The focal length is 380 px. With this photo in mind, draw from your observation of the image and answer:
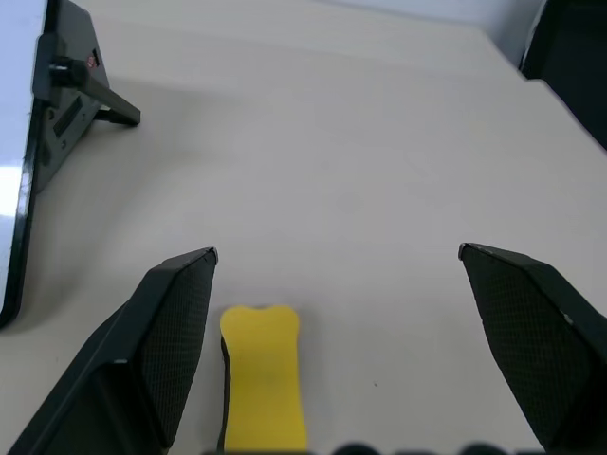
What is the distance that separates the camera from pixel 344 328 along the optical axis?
187 millimetres

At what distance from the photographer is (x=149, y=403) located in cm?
6.2

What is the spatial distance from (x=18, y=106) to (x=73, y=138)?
0.059m

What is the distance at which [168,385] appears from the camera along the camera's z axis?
69mm

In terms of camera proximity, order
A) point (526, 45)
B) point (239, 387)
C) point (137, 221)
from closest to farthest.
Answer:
1. point (239, 387)
2. point (137, 221)
3. point (526, 45)

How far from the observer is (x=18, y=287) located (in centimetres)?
16.7

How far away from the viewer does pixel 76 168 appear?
0.228 metres

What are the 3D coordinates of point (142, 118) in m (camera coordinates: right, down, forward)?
(-0.115, -0.081, 0.275)

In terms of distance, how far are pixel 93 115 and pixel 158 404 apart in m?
0.248

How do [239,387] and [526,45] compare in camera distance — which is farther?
[526,45]

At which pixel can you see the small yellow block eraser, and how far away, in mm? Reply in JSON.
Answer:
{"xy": [263, 380], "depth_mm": 150}

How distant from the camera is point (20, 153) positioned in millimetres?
171

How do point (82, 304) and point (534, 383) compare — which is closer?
point (534, 383)

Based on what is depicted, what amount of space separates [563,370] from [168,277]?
7.4 cm

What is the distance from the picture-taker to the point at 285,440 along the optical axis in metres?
0.137

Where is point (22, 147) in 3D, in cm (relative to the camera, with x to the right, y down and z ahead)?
(-12.8, -3.7, 17.2)

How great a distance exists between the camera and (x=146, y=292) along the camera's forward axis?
70 mm
